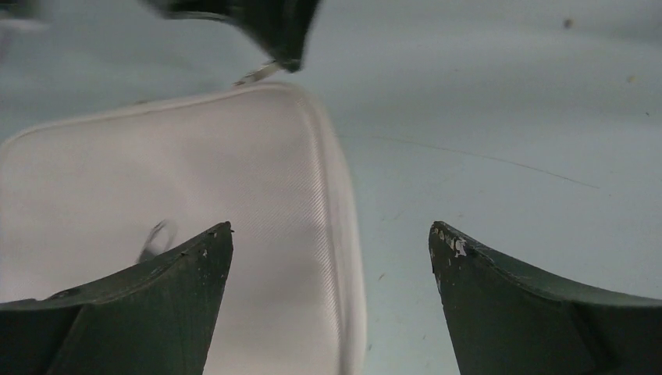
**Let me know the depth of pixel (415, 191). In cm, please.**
about 29.0 centimetres

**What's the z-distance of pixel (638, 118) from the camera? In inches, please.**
about 10.7 inches

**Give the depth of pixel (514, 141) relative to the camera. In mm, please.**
about 283 millimetres

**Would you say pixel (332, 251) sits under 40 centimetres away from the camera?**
yes

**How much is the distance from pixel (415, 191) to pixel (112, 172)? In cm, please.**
about 29.6 centimetres

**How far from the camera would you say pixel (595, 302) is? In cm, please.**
about 6.0 centimetres

